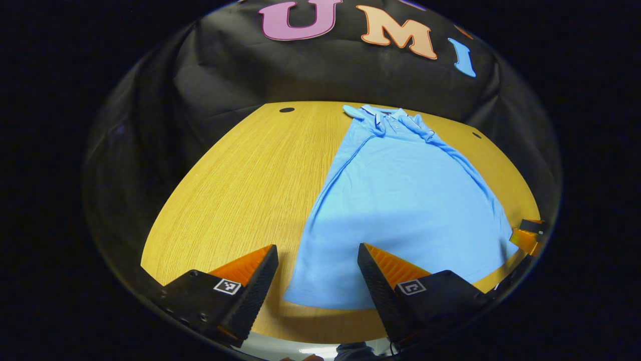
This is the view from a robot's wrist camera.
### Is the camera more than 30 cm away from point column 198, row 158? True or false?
True.

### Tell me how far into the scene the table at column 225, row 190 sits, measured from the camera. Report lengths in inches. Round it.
9 in.

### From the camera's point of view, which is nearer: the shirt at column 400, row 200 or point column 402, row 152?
The shirt at column 400, row 200.

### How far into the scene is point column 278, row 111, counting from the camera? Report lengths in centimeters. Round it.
49 cm.

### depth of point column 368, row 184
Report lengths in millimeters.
232 mm.

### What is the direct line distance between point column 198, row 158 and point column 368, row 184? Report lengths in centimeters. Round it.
80 cm.

